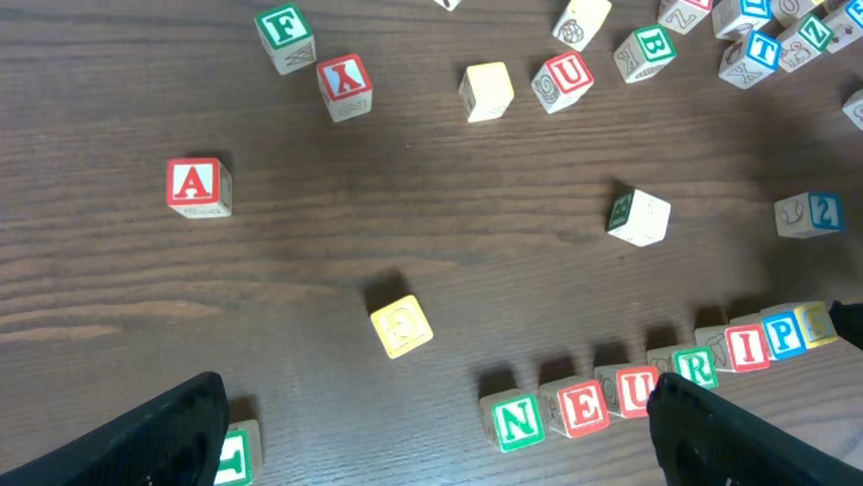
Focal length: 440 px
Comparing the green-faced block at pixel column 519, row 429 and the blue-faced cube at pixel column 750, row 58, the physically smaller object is the green-faced block.
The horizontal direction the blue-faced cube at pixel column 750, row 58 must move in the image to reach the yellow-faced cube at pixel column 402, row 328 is left.
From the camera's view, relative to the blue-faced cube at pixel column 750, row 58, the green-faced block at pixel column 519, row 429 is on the left.
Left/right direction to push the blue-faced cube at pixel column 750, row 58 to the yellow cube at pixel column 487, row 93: left.
